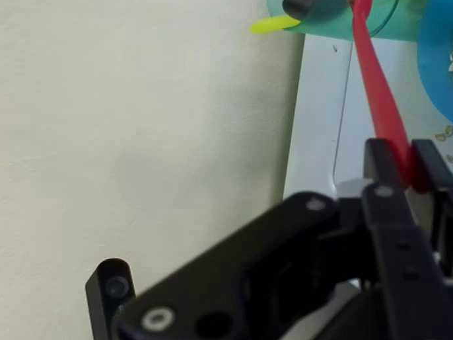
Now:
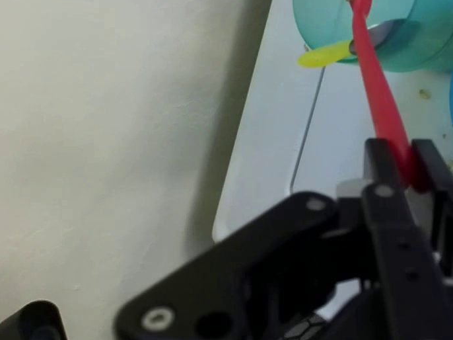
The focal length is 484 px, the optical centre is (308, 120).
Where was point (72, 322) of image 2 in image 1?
hidden
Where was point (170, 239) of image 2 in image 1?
hidden
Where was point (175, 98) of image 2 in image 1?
[241, 108]
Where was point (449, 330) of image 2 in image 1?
on the gripper
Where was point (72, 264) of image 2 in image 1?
[167, 252]
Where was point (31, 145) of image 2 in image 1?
[124, 150]
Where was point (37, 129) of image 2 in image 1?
[128, 137]
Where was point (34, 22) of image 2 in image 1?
[118, 54]
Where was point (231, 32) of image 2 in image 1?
[286, 47]
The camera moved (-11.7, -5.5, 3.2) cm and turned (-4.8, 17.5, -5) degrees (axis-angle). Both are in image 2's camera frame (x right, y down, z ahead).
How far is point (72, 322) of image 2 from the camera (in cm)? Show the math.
Match in image 1: hidden, so can't triangulate
Depth by eye ≈ 51.6 cm
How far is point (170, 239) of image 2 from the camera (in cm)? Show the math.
Match in image 1: hidden, so can't triangulate
Depth by eye ≈ 58.6 cm
